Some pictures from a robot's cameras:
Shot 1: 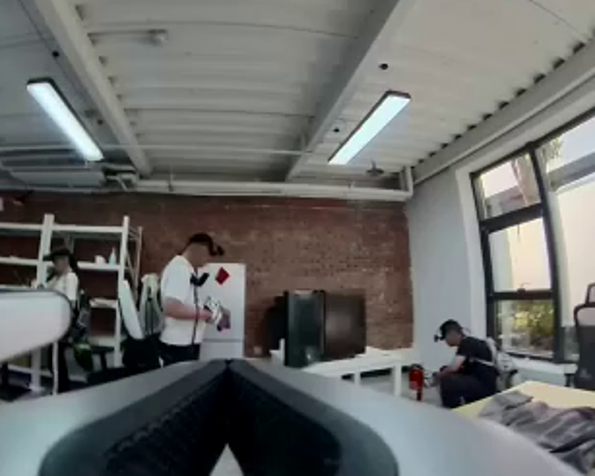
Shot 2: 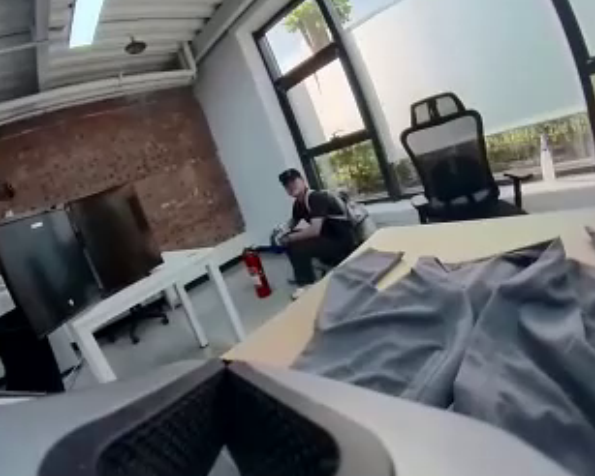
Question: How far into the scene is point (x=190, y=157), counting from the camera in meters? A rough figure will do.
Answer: ~3.3 m.

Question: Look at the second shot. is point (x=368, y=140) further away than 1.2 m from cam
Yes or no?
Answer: Yes.

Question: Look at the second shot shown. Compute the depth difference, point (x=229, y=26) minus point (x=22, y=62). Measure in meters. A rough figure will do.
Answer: ~1.0 m.

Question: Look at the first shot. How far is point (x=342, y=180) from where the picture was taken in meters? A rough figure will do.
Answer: ~4.2 m.

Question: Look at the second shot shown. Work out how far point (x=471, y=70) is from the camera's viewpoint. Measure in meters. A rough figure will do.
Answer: ~1.9 m.

